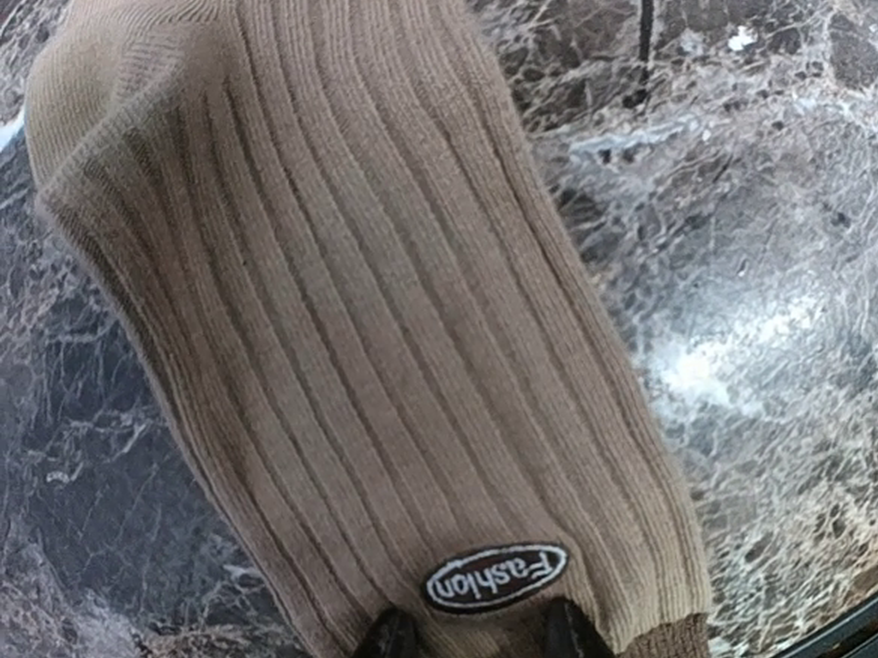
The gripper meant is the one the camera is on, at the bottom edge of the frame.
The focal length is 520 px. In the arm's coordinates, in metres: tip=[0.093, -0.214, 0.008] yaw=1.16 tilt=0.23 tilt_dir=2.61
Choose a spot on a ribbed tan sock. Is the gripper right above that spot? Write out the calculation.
Ribbed tan sock: at (295, 188)
Going straight down, the gripper lands at: (480, 629)
Gap right in the image ~ -0.027 m
Gap up in the image ~ 0.083 m
Image right, in the arm's axes = (cos(yaw), sin(yaw)) = (cos(1.16), sin(1.16)) = (0.399, 0.917)
Image up, in the arm's axes = (-sin(yaw), cos(yaw)) = (-0.917, 0.399)
Move = gap right * image right + gap up * image up = -0.027 * (0.399, 0.917) + 0.083 * (-0.917, 0.399) = (-0.087, 0.008) m
Target = tip + move = (0.093, -0.214) + (-0.087, 0.008) = (0.006, -0.206) m
Distance to move = sqrt((-0.087)**2 + 0.008**2) = 0.087 m
Lined up (within 0.02 m)? 0.087 >= 0.02, so no
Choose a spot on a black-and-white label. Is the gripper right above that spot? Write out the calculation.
Black-and-white label: at (483, 580)
Going straight down, the gripper lands at: (480, 629)
Gap right in the image ~ 0.000 m
Gap up in the image ~ 0.014 m
Image right, in the arm's axes = (cos(yaw), sin(yaw)) = (cos(1.16), sin(1.16)) = (0.399, 0.917)
Image up, in the arm's axes = (-sin(yaw), cos(yaw)) = (-0.917, 0.399)
Move = gap right * image right + gap up * image up = 0.000 * (0.399, 0.917) + 0.014 * (-0.917, 0.399) = (-0.013, 0.006) m
Target = tip + move = (0.093, -0.214) + (-0.013, 0.006) = (0.080, -0.208) m
Distance to move = sqrt((-0.013)**2 + 0.006**2) = 0.014 m
Lined up (within 0.02 m)? 0.014 < 0.02, so yes
